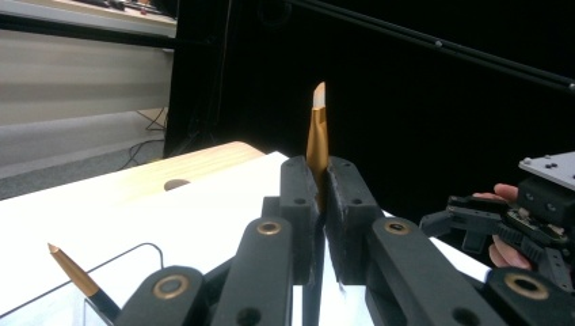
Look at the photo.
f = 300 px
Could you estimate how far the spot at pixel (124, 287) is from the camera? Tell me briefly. Approximately 27.7 cm.
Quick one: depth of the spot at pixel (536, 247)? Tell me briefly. I'd say 26.0 cm.
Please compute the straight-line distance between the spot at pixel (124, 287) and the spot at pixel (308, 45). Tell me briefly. Estimated: 122.2 cm.
